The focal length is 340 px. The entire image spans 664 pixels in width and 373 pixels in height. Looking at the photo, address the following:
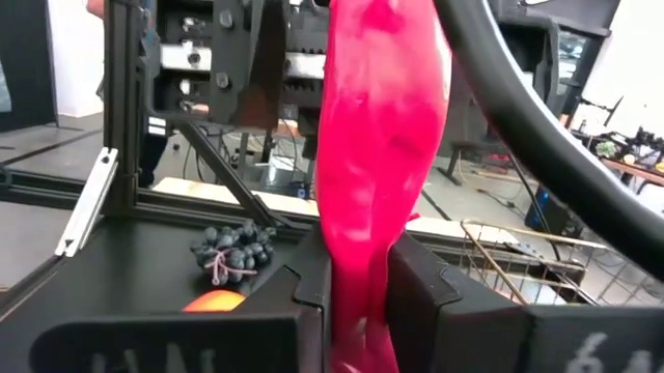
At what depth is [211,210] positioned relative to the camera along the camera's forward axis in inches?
21.50

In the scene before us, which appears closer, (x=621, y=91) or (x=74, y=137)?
(x=74, y=137)

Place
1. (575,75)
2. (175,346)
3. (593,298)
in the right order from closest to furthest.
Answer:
(175,346), (593,298), (575,75)

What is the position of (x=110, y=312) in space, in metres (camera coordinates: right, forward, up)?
(-0.217, 0.331, -0.128)

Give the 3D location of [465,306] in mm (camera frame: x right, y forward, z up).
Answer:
(24, 58, -21)

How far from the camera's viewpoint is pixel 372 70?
7.6cm

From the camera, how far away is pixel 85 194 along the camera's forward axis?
43.7 cm

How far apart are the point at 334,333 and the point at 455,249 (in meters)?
0.559

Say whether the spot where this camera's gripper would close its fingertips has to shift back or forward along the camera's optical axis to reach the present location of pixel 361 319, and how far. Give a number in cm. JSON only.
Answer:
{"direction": "back", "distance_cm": 2.4}

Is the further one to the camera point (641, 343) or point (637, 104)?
point (637, 104)

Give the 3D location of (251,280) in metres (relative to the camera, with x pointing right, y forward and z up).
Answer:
(-0.098, 0.422, -0.121)

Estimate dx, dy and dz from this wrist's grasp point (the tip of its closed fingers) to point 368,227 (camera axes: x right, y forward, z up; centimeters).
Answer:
(-0.1, -2.7, 0.8)

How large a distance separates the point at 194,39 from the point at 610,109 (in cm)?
448.5

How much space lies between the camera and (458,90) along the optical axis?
0.124 m

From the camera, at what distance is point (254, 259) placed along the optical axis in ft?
1.465

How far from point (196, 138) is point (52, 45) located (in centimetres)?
355.4

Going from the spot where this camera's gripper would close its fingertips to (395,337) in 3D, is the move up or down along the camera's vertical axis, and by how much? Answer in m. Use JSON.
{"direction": "down", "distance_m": 0.019}

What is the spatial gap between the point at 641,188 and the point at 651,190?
68 mm

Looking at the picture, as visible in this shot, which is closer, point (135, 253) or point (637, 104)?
point (135, 253)

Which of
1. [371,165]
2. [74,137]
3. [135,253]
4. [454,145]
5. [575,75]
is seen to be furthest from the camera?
[575,75]

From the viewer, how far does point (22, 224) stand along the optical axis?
0.437 meters

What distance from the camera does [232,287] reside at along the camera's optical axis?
402mm

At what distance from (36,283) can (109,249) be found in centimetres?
8.3

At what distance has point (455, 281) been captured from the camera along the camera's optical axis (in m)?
0.067

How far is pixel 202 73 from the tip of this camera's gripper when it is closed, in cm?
11.1

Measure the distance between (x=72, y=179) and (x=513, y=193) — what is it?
4.398 meters

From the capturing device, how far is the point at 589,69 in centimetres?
428.8
